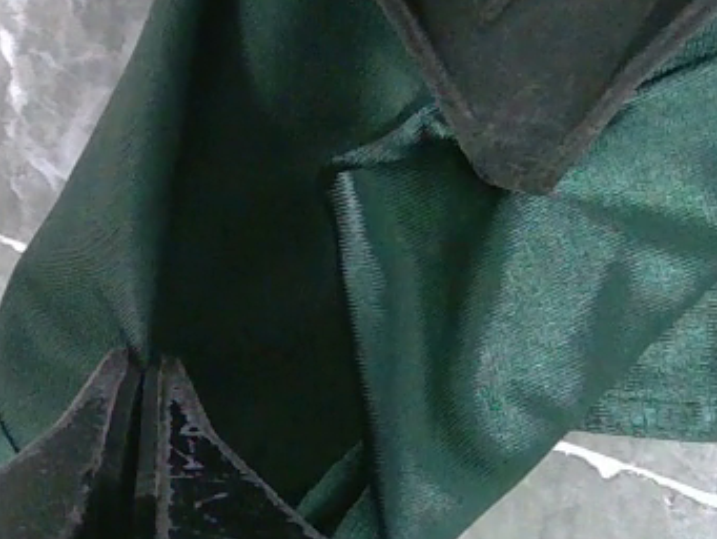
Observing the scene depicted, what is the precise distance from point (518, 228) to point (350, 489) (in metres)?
0.053

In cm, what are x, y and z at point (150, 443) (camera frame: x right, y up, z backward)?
(-2.4, -2.0, -10.0)

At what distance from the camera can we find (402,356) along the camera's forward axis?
0.161 m

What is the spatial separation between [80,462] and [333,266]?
0.076 meters

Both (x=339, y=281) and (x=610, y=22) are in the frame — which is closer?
(x=610, y=22)

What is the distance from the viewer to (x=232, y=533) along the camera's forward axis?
77mm

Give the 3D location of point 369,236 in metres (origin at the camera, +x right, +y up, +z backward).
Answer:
(0.001, 0.006, -0.161)

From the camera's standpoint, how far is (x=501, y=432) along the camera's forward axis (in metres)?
0.162

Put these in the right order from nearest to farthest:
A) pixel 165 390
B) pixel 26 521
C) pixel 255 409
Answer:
pixel 26 521, pixel 165 390, pixel 255 409

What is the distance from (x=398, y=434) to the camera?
160 millimetres

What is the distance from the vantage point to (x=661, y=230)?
16.0 centimetres

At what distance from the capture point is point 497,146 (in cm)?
14.8

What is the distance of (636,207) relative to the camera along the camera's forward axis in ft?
0.526

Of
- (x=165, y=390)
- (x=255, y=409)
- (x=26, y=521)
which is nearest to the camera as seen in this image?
(x=26, y=521)

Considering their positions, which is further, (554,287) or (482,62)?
(554,287)

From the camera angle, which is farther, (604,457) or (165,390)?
(604,457)

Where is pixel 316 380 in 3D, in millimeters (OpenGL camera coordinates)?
(-8, -19, -161)

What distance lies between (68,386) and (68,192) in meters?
0.036

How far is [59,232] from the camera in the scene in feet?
0.526

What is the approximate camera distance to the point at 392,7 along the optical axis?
0.422ft

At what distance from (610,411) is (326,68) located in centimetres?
7.7

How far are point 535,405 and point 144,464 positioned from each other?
85 millimetres
